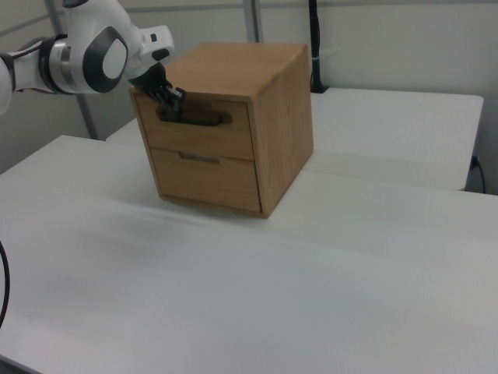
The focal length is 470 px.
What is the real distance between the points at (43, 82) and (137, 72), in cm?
17.2
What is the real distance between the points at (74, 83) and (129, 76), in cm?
13.8
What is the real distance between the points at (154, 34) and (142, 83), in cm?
9.9
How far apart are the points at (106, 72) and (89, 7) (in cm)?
10.6
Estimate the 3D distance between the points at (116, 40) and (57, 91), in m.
0.144
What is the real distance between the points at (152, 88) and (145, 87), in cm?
1.3
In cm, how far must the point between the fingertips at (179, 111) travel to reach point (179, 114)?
1.2
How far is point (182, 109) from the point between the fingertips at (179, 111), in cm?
1.9
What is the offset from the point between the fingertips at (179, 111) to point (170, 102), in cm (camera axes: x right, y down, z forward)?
-1.2, -1.1, -6.0
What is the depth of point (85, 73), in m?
0.779
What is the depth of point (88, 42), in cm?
78.0
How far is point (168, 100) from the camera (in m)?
1.028
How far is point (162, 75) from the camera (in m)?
0.962
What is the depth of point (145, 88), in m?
0.959
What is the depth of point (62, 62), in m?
0.789
